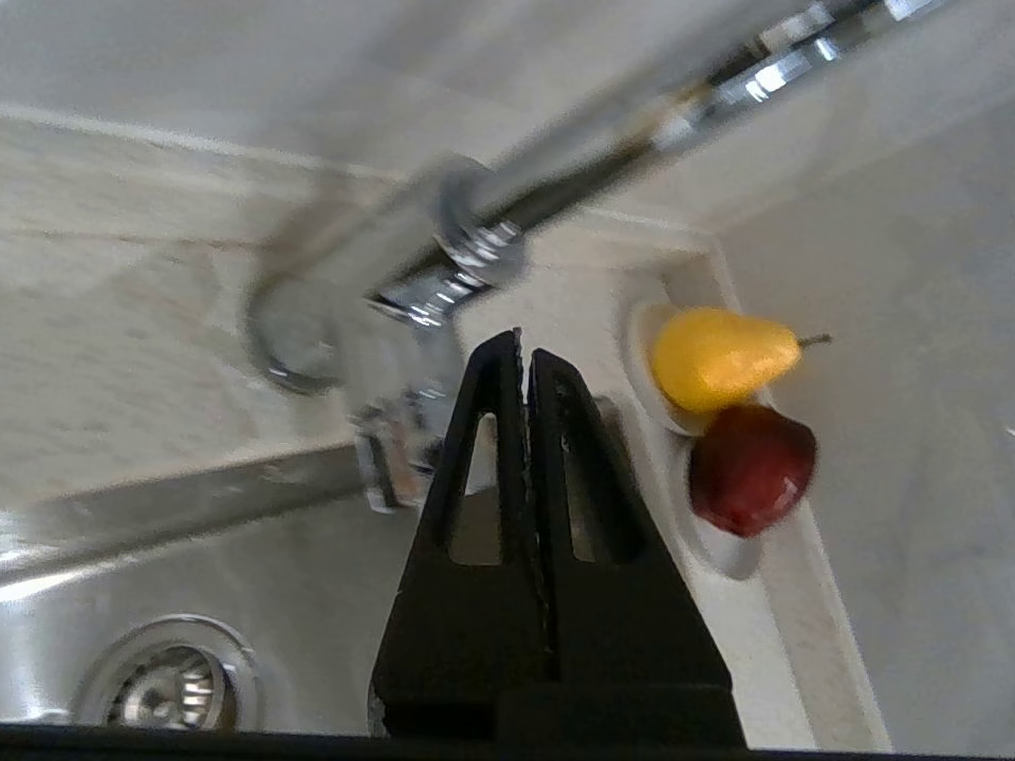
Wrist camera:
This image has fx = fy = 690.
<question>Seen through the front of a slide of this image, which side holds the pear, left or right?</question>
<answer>Right</answer>
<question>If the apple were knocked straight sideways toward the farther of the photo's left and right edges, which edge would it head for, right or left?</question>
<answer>Left</answer>
